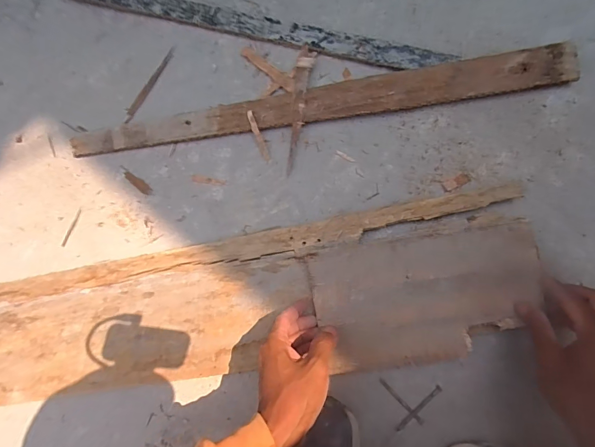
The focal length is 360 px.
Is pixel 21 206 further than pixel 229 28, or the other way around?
pixel 21 206

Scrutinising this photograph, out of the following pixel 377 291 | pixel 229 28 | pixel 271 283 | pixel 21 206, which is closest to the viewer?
pixel 377 291

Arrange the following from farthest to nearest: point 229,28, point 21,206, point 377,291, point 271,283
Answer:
point 21,206 > point 229,28 > point 271,283 > point 377,291

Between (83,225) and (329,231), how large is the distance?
0.369 m

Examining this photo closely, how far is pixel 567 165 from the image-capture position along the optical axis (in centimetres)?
42.7

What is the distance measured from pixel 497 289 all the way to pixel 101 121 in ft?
1.901

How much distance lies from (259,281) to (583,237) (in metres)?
0.397

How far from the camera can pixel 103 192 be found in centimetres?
54.8

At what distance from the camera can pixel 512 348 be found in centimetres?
42.5

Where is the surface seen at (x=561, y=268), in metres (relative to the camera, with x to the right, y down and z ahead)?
(0.317, 0.054, 0.422)

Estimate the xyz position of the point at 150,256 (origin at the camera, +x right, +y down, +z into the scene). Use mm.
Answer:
(-199, 44, 503)

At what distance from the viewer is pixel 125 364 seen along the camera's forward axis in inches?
19.76

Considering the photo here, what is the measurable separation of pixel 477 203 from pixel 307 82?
0.266 metres

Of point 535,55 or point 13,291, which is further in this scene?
point 13,291

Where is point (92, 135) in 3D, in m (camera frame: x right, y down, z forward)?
(-0.298, -0.128, 0.545)

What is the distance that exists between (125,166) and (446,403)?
537 mm

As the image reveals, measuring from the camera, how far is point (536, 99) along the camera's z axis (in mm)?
439

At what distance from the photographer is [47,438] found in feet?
1.802

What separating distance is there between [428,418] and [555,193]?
314mm

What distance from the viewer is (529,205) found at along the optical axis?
43.0 centimetres

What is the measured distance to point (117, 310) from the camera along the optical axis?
0.514 meters

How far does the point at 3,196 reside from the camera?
0.582 m

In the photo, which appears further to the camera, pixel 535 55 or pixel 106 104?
pixel 106 104
